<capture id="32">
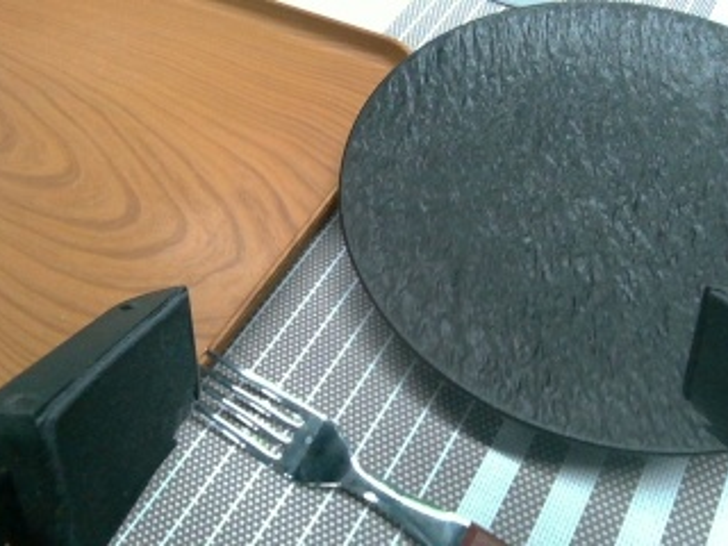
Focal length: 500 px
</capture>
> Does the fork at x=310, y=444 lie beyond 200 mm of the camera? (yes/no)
No
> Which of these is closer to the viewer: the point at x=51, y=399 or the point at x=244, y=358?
The point at x=51, y=399
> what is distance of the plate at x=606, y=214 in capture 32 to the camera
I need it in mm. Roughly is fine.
188 mm
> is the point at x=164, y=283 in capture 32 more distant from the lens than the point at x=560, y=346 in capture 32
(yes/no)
Yes
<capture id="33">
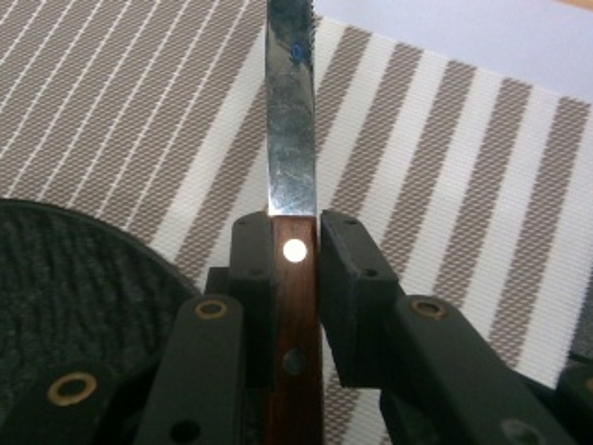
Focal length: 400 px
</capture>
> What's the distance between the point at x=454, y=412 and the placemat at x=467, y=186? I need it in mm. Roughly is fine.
123 mm
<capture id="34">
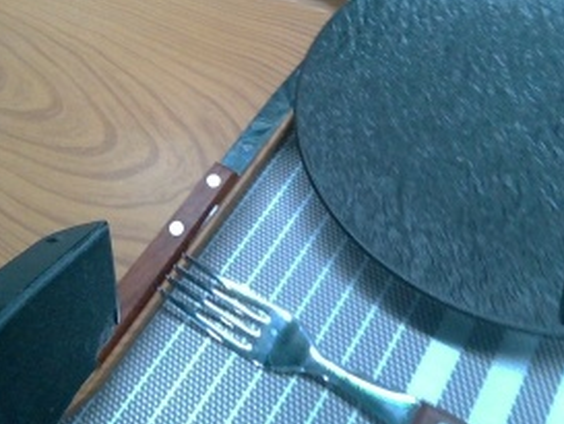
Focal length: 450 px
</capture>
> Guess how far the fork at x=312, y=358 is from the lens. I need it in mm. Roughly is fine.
173 mm
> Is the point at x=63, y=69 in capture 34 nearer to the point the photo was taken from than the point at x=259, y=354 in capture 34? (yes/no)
No
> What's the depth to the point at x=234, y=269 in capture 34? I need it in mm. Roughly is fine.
197 mm
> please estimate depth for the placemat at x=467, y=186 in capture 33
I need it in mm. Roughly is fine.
159 mm
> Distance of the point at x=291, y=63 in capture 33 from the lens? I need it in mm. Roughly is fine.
103 mm
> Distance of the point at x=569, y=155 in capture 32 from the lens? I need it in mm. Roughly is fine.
203 mm
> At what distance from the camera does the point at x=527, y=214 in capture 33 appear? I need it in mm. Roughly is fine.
157 mm
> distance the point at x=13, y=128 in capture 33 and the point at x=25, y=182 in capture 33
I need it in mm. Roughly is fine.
26 mm
